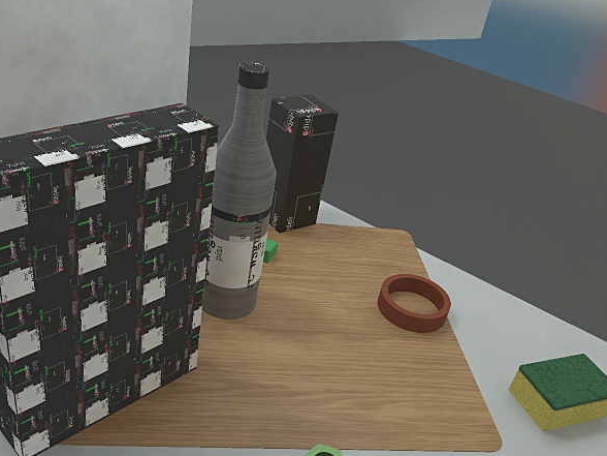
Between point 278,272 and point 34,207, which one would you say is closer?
point 34,207

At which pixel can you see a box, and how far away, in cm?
(298,158), 88.1 cm

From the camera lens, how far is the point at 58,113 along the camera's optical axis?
3.099 ft

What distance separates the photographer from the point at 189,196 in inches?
21.46

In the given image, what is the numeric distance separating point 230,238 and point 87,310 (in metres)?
0.210

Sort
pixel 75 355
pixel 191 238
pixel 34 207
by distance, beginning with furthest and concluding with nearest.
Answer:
pixel 191 238 → pixel 75 355 → pixel 34 207

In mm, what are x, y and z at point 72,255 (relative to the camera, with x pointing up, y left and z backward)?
(-22, 179, -482)

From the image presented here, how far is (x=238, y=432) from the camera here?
0.619 metres

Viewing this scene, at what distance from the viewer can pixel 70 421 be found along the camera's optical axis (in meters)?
0.572

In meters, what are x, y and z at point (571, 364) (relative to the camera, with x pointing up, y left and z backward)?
(-0.160, -0.315, -0.731)

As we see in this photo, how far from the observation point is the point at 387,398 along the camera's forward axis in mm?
692

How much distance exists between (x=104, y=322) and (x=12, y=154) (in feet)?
0.573

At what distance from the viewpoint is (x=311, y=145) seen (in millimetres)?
881

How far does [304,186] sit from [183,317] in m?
0.353

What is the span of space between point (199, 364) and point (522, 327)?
44.2cm

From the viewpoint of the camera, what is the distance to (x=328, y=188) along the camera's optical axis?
9.550 feet

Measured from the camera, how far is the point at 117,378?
1.942 feet

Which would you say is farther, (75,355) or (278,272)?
(278,272)
